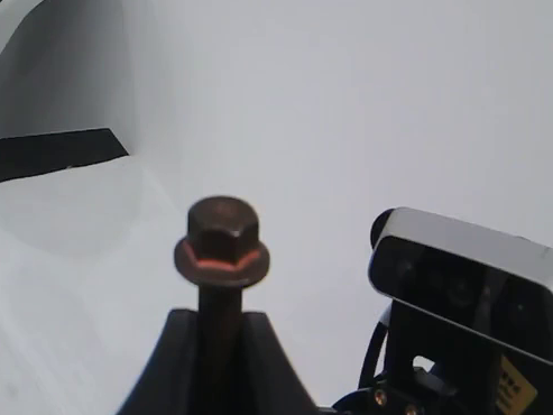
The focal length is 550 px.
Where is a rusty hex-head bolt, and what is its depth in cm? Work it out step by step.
Pixel: (223, 252)
Edges: (220, 286), (225, 196)
Apparent span = √((225 - 220)² + (286 - 196)²) = 90 px
Real span ≈ 1.7 cm
Depth = focal length · real span / apparent span = 550 · 1.7 / 90 = 10.4 cm
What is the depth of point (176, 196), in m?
0.61
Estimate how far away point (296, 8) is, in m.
0.51
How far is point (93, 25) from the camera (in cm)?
64.7
